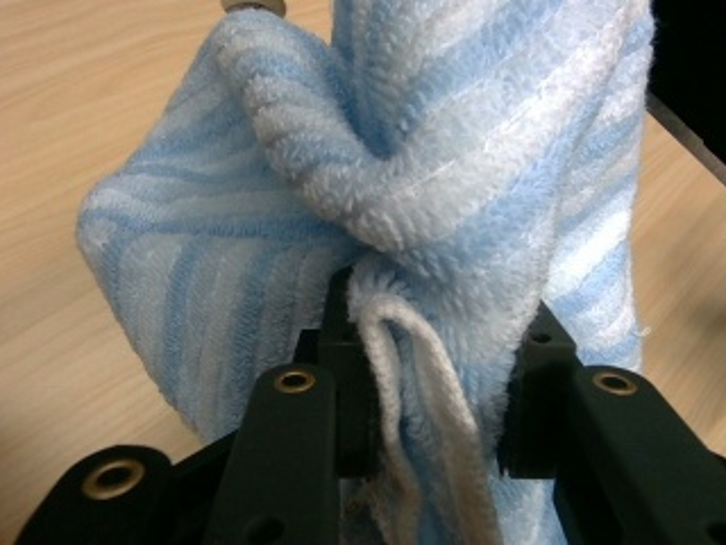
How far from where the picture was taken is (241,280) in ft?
0.319

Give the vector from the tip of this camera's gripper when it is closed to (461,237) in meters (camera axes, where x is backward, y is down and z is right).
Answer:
(0.040, -0.012, 0.000)

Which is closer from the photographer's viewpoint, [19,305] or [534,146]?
[534,146]

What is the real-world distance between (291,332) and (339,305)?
0.015 metres

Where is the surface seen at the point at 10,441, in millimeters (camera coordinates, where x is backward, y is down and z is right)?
(-234, 80, -166)

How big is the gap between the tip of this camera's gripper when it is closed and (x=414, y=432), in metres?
0.038

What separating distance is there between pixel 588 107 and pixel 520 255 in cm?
2.8

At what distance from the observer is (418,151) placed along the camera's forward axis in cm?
7.3

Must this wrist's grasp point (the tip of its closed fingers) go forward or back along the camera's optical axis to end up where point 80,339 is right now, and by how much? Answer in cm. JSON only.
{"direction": "forward", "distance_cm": 14.8}

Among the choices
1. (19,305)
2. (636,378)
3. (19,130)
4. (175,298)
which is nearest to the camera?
(636,378)

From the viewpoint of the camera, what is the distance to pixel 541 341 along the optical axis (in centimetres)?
7.9

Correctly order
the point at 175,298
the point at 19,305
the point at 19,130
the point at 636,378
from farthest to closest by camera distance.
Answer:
the point at 19,130 > the point at 19,305 > the point at 175,298 > the point at 636,378

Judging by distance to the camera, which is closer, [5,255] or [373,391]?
[373,391]

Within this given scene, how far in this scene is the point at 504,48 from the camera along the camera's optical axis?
7.4cm

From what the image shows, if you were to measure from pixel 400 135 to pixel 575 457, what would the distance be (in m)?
0.055

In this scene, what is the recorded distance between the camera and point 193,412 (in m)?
0.104

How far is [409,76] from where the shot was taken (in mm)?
75

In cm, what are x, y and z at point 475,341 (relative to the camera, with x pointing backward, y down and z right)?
(-7.7, 1.1, 1.8)

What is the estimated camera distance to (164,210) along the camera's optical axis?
0.116 metres

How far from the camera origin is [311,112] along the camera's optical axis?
0.283ft

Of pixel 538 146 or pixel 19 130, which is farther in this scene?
pixel 19 130

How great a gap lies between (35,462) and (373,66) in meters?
0.251

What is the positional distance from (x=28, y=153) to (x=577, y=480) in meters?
0.339

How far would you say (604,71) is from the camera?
80 mm

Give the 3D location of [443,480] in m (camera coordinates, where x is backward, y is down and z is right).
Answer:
(-0.080, 0.034, 0.013)

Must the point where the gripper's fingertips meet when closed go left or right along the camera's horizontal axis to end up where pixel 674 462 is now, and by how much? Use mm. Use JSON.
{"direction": "right", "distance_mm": 22}
